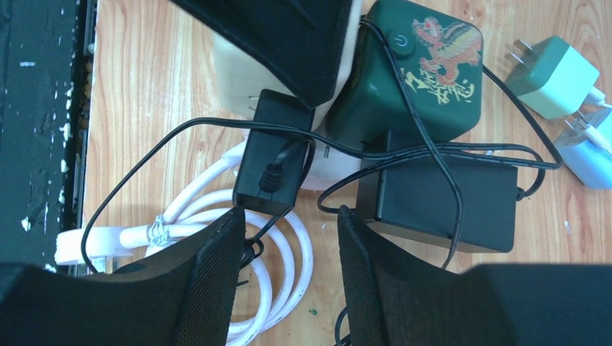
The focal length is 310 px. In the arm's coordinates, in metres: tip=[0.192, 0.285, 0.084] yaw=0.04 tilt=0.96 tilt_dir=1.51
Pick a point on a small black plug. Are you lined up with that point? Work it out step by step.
Small black plug: at (273, 154)
Spot straight below the gripper: (290, 211)
Offset right in the picture ≈ -0.010 m
Offset up in the picture ≈ 0.023 m
Picture right, in the arm's axes = (cos(yaw), sin(yaw)) = (cos(0.04), sin(0.04)) = (0.999, 0.040)
Picture up, in the arm's axes = (-sin(yaw), cos(yaw)) = (-0.040, 0.999)
Move = offset right × picture right + offset up × picture up = -0.010 × (0.999, 0.040) + 0.023 × (-0.040, 0.999) = (-0.011, 0.023) m
Target = tip + move = (0.192, 0.285) + (-0.011, 0.023) = (0.181, 0.308) m
Length of the move = √((-0.011)² + 0.023²) = 0.025 m
Lined up (within 0.02 m)? 0.025 ≥ 0.02, so no
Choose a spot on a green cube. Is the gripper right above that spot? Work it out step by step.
Green cube: at (411, 72)
Spot straight below the gripper: (290, 211)
Offset right in the picture ≈ 0.047 m
Offset up in the picture ≈ 0.059 m
Picture right, in the arm's axes = (cos(yaw), sin(yaw)) = (cos(0.04), sin(0.04)) = (0.999, 0.040)
Picture up, in the arm's axes = (-sin(yaw), cos(yaw)) = (-0.040, 0.999)
Move = offset right × picture right + offset up × picture up = 0.047 × (0.999, 0.040) + 0.059 × (-0.040, 0.999) = (0.045, 0.061) m
Target = tip + move = (0.192, 0.285) + (0.045, 0.061) = (0.237, 0.346) m
Length of the move = √(0.045² + 0.061²) = 0.076 m
Lined up (within 0.02 m)? 0.076 ≥ 0.02, so no
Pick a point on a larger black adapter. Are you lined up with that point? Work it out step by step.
Larger black adapter: at (440, 202)
Spot straight below the gripper: (290, 211)
Offset right in the picture ≈ 0.065 m
Offset up in the picture ≈ 0.004 m
Picture right, in the arm's axes = (cos(yaw), sin(yaw)) = (cos(0.04), sin(0.04)) = (0.999, 0.040)
Picture up, in the arm's axes = (-sin(yaw), cos(yaw)) = (-0.040, 0.999)
Move = offset right × picture right + offset up × picture up = 0.065 × (0.999, 0.040) + 0.004 × (-0.040, 0.999) = (0.065, 0.007) m
Target = tip + move = (0.192, 0.285) + (0.065, 0.007) = (0.257, 0.292) m
Length of the move = √(0.065² + 0.007²) = 0.065 m
Lined up (within 0.02 m)? 0.065 ≥ 0.02, so no
